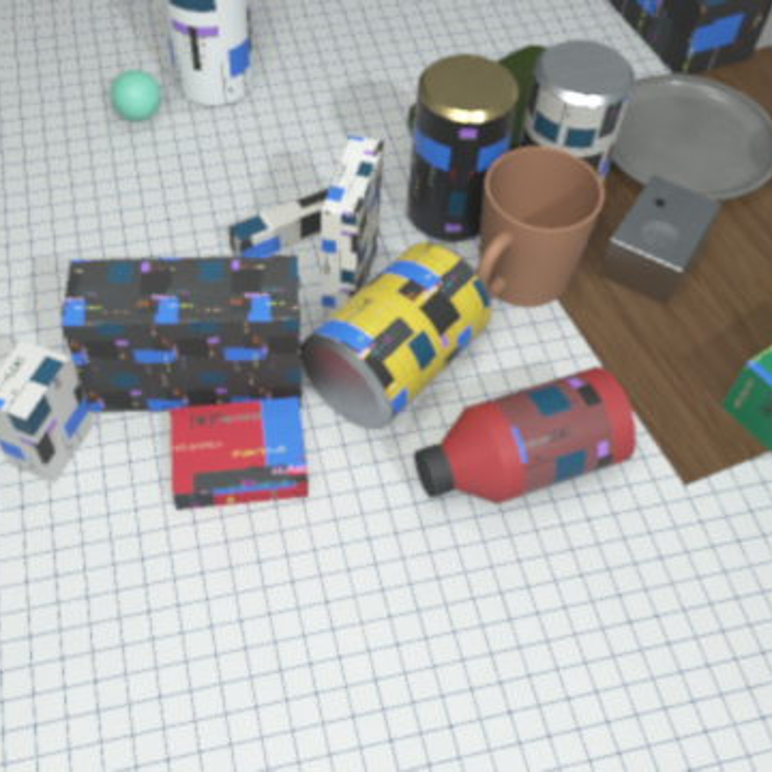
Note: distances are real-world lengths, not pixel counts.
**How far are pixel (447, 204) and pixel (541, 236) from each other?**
about 9cm

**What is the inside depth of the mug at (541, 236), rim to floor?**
about 8cm

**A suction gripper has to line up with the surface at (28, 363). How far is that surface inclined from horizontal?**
about 0°

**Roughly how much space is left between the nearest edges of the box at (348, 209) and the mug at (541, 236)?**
about 7cm

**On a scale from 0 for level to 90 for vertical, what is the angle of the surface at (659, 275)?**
about 89°

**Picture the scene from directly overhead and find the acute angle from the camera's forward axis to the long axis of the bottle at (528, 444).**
about 64°

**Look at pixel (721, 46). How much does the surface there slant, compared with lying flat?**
about 90°

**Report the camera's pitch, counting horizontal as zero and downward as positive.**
about 56°

